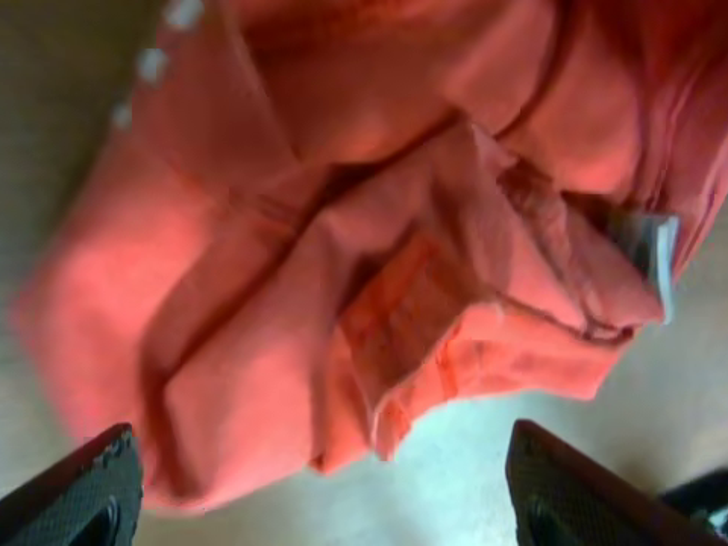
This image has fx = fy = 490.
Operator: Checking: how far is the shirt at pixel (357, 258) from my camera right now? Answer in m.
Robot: 0.143 m
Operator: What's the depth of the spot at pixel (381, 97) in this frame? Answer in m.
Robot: 0.132 m
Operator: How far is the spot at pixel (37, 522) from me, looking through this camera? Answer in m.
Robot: 0.059 m
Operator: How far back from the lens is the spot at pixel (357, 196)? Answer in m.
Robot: 0.140 m
